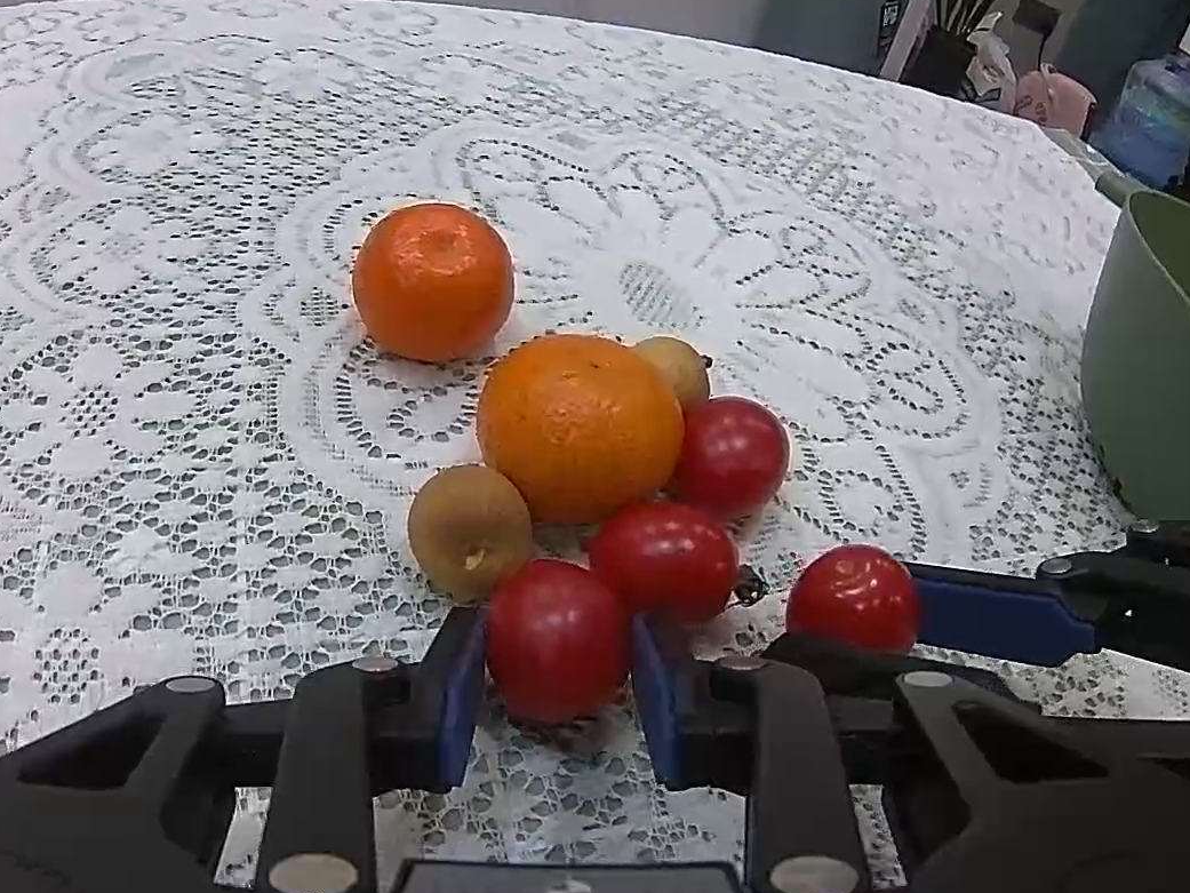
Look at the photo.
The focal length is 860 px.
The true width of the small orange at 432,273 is 43 millimeters.
